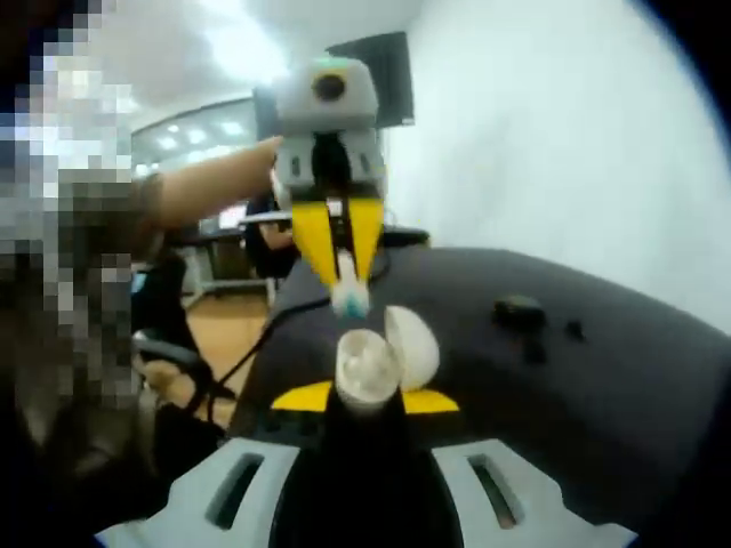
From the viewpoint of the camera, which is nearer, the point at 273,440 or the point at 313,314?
the point at 273,440

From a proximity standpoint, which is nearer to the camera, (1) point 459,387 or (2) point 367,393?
(2) point 367,393

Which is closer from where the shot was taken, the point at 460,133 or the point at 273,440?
the point at 273,440

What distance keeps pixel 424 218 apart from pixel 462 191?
0.420m

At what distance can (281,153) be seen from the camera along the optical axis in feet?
0.497

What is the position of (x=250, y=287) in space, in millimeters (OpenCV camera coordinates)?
(-1320, 135, 2519)

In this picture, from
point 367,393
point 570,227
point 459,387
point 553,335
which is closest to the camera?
point 367,393

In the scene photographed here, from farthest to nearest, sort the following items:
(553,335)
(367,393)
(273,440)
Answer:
(553,335), (367,393), (273,440)

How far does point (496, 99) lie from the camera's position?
633mm

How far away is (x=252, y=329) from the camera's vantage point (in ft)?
5.674

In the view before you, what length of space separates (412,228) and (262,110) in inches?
43.25

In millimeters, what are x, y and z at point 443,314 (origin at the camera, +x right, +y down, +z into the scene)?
(82, 42, 248)

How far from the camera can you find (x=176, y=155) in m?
1.890

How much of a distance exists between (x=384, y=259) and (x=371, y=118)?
40.6 cm

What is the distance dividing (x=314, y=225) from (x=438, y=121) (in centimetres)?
129.9

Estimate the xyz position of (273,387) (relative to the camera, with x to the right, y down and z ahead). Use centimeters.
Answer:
(-6.0, 7.2, 13.5)

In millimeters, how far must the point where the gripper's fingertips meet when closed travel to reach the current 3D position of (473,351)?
87

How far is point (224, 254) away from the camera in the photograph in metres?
2.346

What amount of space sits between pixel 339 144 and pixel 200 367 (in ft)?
1.483

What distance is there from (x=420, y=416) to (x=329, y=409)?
3.6 centimetres

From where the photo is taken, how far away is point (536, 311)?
0.193 metres

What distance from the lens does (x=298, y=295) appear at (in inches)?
12.36

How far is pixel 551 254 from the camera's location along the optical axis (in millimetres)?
570

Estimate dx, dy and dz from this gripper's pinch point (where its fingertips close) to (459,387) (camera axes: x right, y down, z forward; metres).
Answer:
(0.047, 0.016, 0.006)

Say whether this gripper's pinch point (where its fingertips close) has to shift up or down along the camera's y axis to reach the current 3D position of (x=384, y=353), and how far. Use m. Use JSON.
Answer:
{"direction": "up", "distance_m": 0.020}

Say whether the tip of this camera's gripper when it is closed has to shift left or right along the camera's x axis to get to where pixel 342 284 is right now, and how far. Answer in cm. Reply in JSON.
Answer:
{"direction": "left", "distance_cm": 2.4}

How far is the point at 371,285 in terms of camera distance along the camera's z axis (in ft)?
1.148
